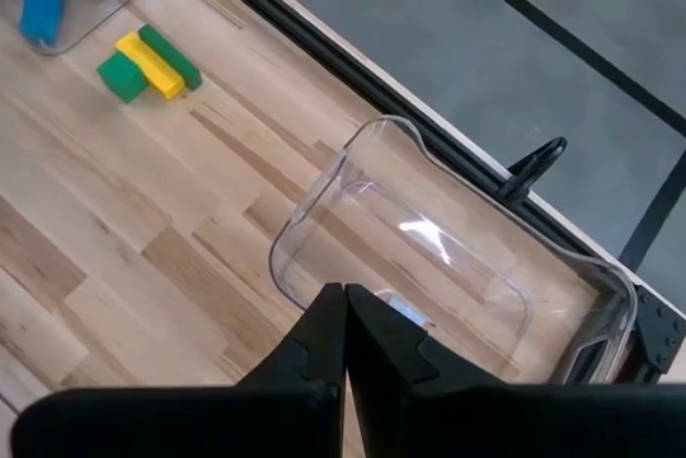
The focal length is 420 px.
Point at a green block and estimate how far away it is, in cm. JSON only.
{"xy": [153, 38], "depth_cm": 41.4}
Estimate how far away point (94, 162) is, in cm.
39.9
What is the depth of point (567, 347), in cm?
40.6
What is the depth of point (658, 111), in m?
1.59
